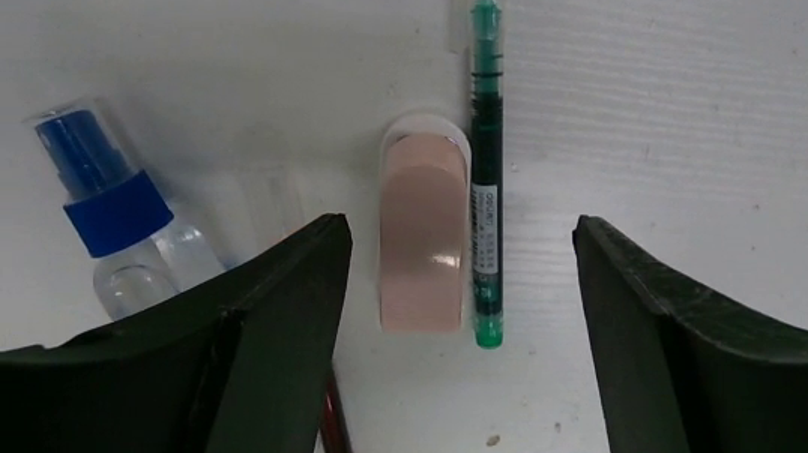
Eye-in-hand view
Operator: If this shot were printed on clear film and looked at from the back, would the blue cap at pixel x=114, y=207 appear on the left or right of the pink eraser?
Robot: right
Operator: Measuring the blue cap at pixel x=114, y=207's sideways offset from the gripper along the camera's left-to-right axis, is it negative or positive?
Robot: negative
